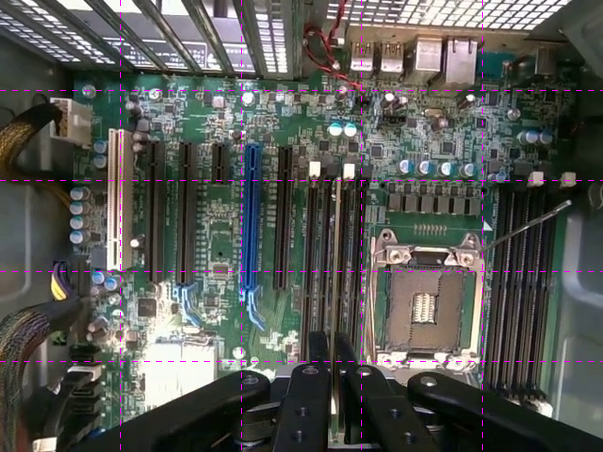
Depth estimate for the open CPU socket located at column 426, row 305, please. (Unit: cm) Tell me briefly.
Estimated at 24.2 cm.
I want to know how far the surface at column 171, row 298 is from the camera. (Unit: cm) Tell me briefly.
It's roughly 24.2 cm from the lens.
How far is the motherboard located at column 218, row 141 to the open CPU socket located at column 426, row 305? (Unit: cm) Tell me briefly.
It's about 17.1 cm.
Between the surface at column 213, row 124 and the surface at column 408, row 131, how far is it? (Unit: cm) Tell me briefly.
About 12.4 cm, straight-line.
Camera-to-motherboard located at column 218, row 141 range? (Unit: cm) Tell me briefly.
23.5 cm or so.
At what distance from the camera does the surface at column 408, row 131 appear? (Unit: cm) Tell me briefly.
Looks like 23.5 cm.
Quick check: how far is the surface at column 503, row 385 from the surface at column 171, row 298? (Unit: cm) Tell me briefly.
Straight line: 22.7 cm.
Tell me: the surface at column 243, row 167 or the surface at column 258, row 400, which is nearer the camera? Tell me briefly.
Closer: the surface at column 258, row 400
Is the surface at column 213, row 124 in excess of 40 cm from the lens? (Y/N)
N.
